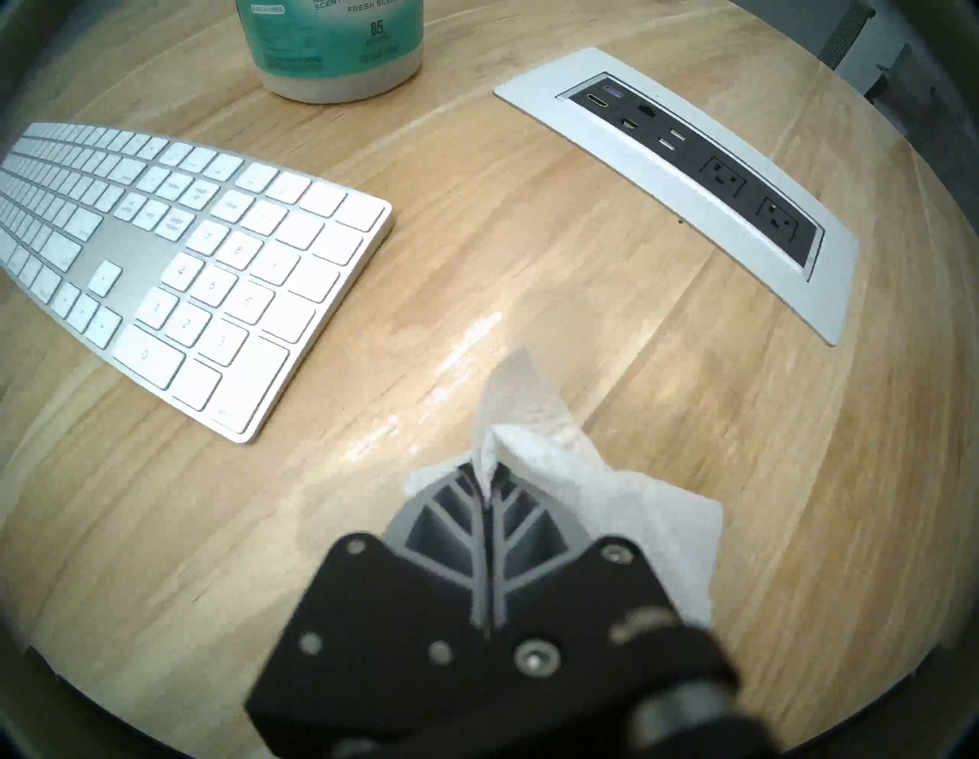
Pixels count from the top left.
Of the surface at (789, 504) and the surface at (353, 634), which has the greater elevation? the surface at (353, 634)
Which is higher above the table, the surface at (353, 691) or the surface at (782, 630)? the surface at (353, 691)
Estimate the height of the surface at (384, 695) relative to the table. about 2.9 inches
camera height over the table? about 5.2 inches
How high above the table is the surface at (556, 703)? about 3.1 inches
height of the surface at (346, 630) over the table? about 2.5 inches
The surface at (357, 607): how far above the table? about 2.4 inches
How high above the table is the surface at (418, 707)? about 3.0 inches
